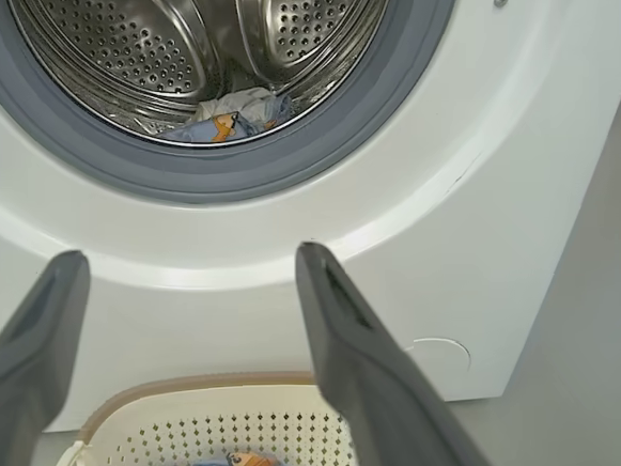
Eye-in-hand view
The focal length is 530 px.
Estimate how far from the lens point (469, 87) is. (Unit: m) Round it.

0.39 metres

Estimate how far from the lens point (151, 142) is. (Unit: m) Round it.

0.41 metres

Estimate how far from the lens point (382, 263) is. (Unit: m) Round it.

0.46 metres

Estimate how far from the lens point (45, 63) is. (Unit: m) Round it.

0.33 metres

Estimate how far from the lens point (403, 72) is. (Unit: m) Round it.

0.37 metres

